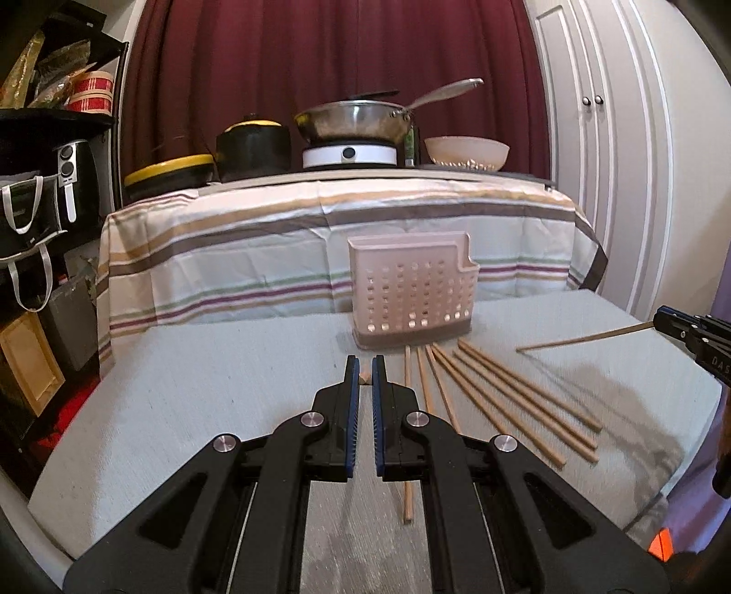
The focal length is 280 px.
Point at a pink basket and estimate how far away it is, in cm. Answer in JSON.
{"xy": [415, 283], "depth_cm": 36.9}
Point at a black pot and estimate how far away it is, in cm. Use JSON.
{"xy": [255, 147], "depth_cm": 61.1}
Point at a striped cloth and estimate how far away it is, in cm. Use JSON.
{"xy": [255, 252], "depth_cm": 53.7}
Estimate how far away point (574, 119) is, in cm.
73.8
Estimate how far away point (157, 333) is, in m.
0.43
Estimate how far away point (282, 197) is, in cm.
51.9
